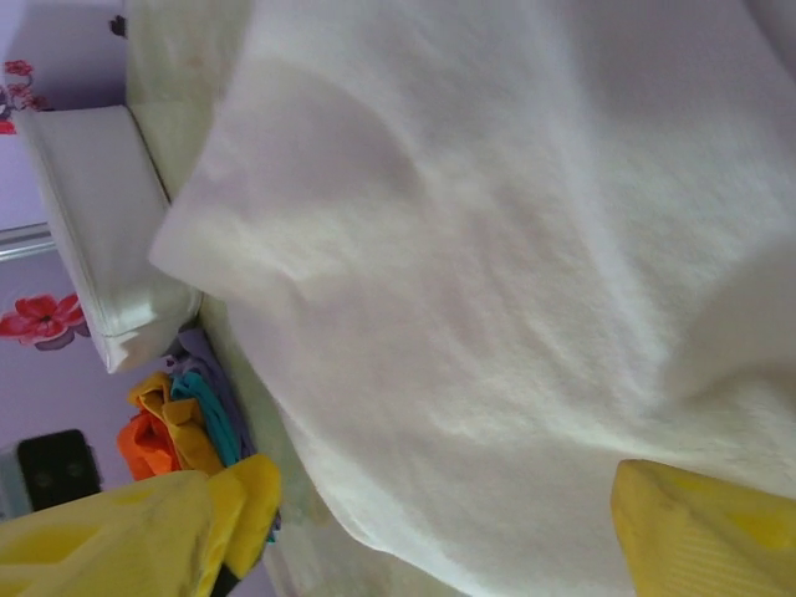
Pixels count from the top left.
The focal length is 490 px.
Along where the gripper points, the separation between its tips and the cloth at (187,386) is 315 millimeters.
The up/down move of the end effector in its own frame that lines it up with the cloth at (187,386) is 197 millimeters down.
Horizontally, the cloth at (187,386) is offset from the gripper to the left.
